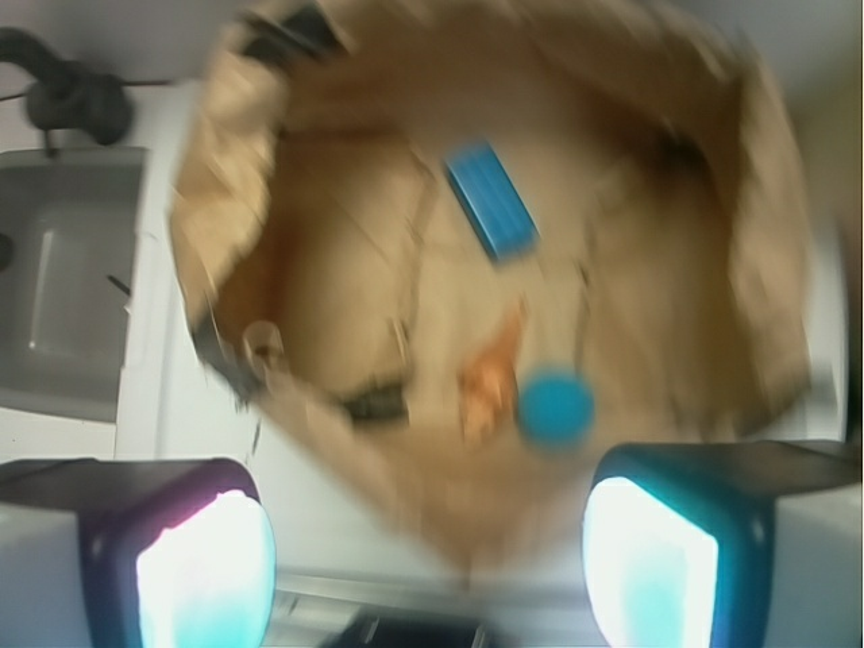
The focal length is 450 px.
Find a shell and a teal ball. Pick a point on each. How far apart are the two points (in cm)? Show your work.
Shell: at (488, 381), depth ≈ 23.5 cm
Teal ball: at (556, 408), depth ≈ 22.6 cm
Difference across the image ≈ 3.6 cm
Depth difference = 23.5 − 22.6 = 0.9 cm
Distance = √(difference across the image² + depth difference²) = √(3.6² + 0.9²) = 3.7 cm
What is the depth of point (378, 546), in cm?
25.2
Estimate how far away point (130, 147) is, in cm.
30.0
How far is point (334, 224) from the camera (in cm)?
27.0
